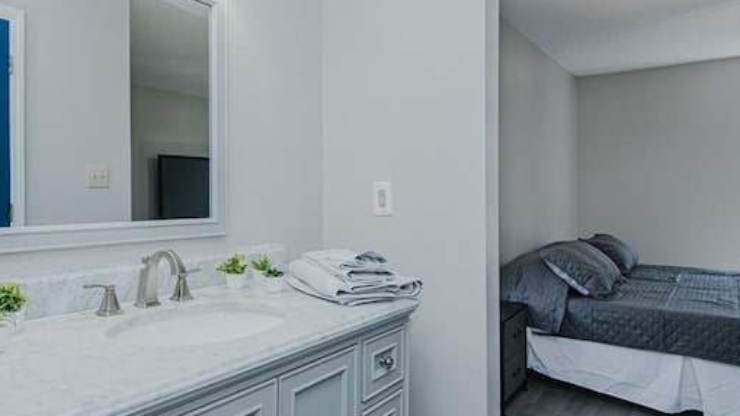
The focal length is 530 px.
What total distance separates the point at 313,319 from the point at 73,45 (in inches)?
34.9

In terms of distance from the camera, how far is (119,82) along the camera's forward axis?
1.36m

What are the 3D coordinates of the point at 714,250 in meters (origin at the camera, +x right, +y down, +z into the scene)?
(3.22, 0.40, 5.14)

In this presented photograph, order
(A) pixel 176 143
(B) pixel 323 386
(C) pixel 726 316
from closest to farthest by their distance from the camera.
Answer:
(B) pixel 323 386, (A) pixel 176 143, (C) pixel 726 316

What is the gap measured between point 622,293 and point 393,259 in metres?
2.14

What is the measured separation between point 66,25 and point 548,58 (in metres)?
4.40

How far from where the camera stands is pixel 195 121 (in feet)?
5.07

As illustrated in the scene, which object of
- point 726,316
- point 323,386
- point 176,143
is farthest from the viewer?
point 726,316

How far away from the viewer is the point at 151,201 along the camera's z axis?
1.43 metres

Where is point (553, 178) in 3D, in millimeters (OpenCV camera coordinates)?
(1672, -276, 4939)

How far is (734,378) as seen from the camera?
2.76 meters

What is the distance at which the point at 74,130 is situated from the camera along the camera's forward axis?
1.25 metres

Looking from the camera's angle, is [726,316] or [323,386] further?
[726,316]

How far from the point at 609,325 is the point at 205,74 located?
2552 millimetres

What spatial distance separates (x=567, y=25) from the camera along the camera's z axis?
3.99m

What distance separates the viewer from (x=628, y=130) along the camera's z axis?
553cm

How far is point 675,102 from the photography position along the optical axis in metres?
5.31

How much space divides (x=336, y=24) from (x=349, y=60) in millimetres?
160

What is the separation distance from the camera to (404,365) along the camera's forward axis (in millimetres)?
1470

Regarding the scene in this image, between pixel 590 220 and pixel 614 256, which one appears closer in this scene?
pixel 614 256

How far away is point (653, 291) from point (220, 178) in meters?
3.00

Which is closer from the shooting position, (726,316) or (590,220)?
(726,316)

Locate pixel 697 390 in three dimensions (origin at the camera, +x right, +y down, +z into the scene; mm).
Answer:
(1694, 947, 2859)
